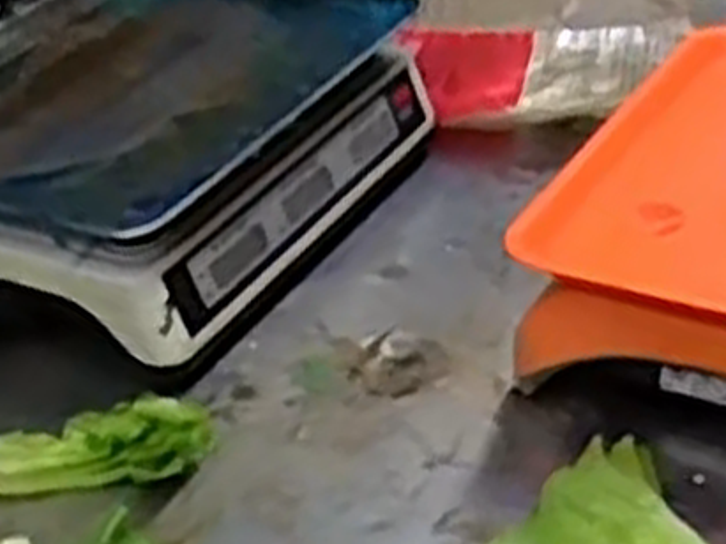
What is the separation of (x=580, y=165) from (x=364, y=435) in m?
0.198

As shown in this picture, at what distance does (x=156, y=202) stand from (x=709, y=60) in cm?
34.6

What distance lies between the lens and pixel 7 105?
0.981 metres

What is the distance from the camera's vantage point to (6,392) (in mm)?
948

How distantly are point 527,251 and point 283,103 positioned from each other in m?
0.299

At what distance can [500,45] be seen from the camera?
1.225 meters

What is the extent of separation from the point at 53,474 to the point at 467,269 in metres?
0.308

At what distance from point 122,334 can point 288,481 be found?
0.137 meters

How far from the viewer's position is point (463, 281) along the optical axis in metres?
0.941

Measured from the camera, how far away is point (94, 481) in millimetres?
787

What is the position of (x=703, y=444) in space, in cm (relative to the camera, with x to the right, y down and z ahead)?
(19.1, 9.7, 78.2)

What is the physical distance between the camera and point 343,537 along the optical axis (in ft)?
2.443

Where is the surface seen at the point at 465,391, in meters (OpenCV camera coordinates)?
(0.061, 0.070, 0.834)

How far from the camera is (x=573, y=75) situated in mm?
1181

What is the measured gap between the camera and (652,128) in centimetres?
77.6

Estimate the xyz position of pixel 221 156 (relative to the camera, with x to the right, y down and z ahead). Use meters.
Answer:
(-0.085, -0.071, 0.891)

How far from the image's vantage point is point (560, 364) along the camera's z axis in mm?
784

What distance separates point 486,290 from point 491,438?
0.484ft
